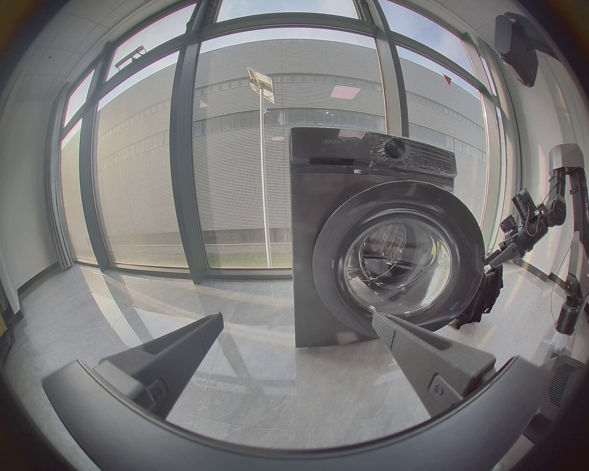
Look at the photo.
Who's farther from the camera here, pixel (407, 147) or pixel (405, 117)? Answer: Pixel (405, 117) is the more distant one.
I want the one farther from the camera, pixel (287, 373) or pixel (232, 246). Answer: Pixel (232, 246).
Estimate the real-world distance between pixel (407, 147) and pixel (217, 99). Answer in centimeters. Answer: About 120.1 cm.
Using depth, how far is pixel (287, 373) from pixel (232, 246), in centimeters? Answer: ~91.9 cm
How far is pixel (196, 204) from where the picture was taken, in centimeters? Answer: Roughly 106.2 cm.
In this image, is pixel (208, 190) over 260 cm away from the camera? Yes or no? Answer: No.
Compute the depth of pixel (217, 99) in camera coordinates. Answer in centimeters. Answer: Close to 83.2 cm.
